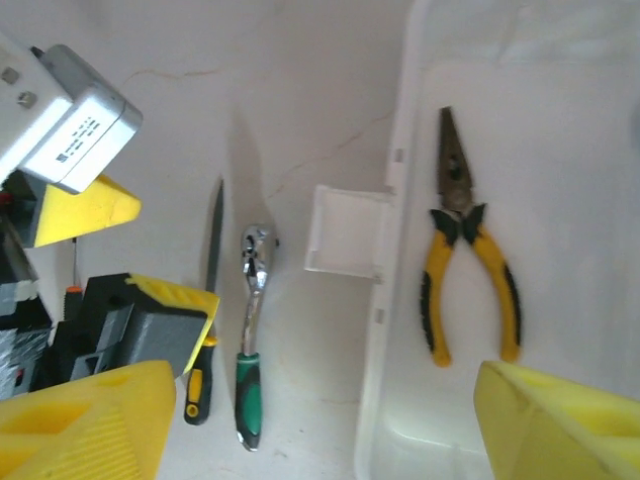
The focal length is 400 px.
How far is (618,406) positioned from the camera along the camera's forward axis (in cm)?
7.0

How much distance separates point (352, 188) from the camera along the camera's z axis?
0.892 feet

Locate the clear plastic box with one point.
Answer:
[563,159]

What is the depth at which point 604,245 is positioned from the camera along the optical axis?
23.3 cm

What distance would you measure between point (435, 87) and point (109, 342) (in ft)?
0.78

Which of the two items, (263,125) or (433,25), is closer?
(433,25)

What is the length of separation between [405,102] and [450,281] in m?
0.12

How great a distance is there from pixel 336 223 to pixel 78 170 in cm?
12.7

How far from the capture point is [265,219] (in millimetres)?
284

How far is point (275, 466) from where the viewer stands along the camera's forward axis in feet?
0.89

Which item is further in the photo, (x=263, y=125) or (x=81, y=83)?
(x=263, y=125)

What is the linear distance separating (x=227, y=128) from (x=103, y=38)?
14.3 centimetres

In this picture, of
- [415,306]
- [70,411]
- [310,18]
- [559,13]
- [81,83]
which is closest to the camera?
[70,411]

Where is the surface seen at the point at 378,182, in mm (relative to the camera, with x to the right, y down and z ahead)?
(40, -39, 268)

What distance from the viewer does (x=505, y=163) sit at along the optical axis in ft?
0.81

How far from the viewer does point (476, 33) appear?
227mm

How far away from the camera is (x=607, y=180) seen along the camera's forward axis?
235 mm

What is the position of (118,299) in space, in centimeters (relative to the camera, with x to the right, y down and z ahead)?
(-7.6, 2.3, 15.0)
